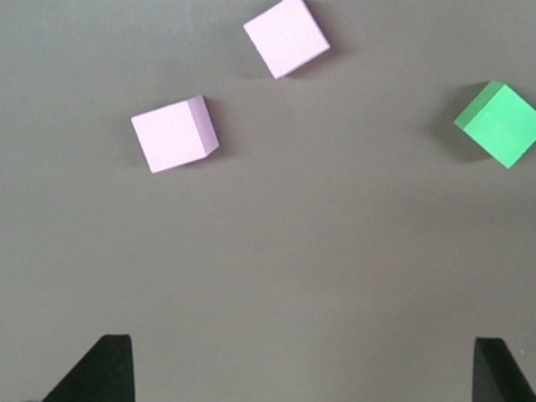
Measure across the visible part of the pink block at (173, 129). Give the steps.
Actual span: about 6.0 cm
Edges: (166, 107), (185, 164)
Apparent span = sqrt((185 - 166)^2 + (164 - 107)^2) = 60 px
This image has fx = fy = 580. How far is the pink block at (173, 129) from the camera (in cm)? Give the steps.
Distance from the camera = focal length * actual span / apparent span = 580 * 6.0 / 60 = 58.0 cm
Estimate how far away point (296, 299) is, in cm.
67.6
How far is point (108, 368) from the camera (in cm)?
13.5
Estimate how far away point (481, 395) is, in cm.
15.2
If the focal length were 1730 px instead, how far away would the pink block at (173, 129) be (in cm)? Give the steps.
Distance from the camera = focal length * actual span / apparent span = 1730 * 6.0 / 60 = 173.0 cm
